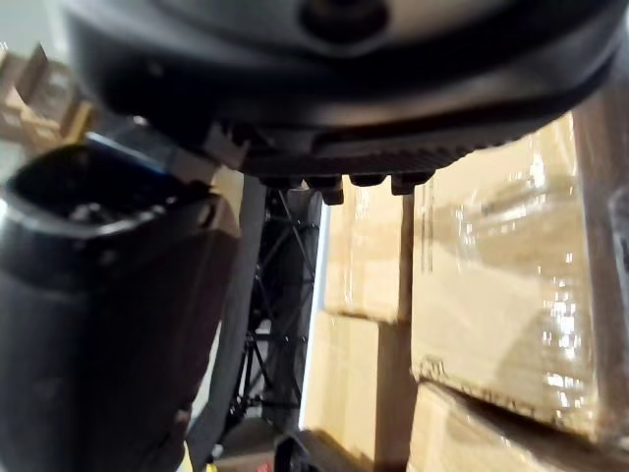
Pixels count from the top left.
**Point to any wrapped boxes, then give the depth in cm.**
column 491, row 275, 20.0 cm

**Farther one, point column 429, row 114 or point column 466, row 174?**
point column 466, row 174

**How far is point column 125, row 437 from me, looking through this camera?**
5.5 cm

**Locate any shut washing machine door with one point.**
no shut washing machine door in view

